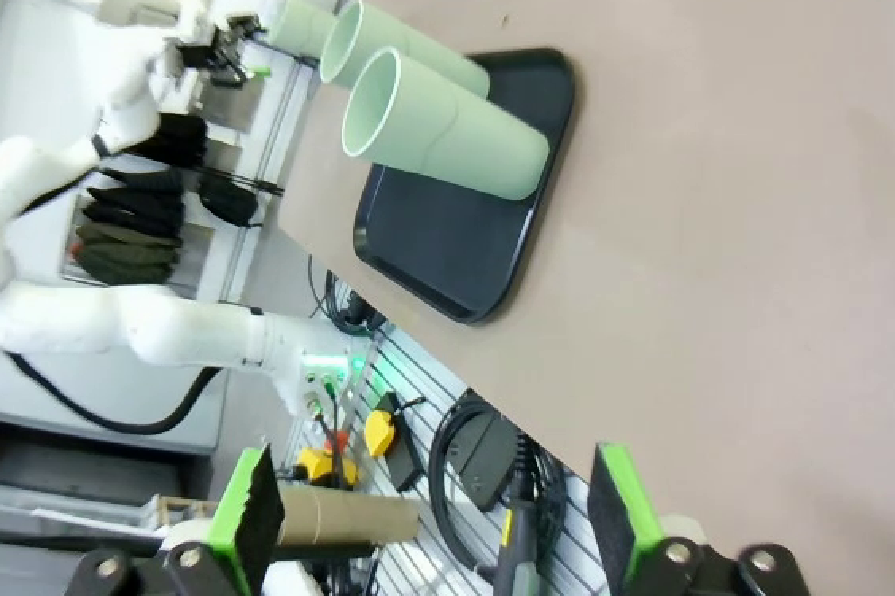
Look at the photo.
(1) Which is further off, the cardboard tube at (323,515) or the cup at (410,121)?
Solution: The farther one is the cardboard tube.
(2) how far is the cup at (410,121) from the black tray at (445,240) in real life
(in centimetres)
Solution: Estimated: 20.4 centimetres.
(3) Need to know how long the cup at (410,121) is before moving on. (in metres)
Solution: That's around 0.170 metres.
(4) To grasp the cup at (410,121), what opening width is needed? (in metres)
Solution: Probably around 0.073 metres.
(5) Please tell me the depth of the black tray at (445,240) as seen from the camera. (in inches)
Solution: The black tray at (445,240) sits about 22.9 inches away.
